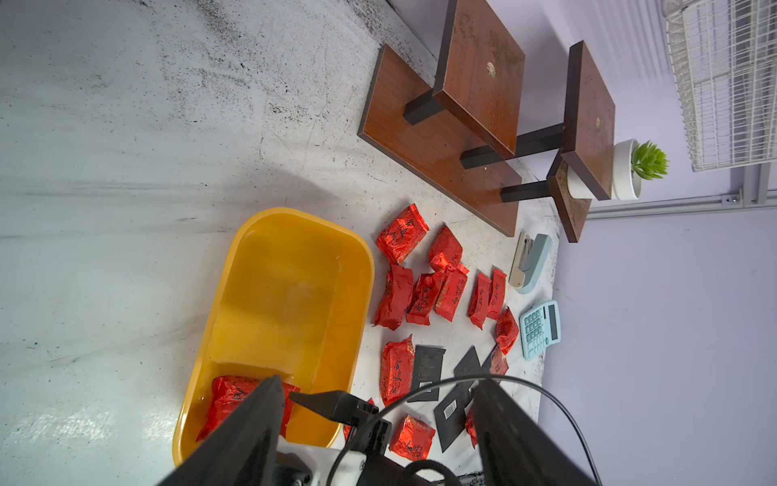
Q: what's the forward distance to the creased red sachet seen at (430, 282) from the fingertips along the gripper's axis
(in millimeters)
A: Estimated 323 mm.
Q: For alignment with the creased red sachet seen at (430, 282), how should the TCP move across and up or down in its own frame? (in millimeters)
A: It's 83 mm to the right and 184 mm down.
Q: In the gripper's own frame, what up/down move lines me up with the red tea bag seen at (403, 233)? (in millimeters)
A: The gripper's vertical error to the red tea bag seen at (403, 233), expressed in its own frame, is 101 mm down.
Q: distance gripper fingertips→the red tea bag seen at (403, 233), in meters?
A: It measures 0.348 m.
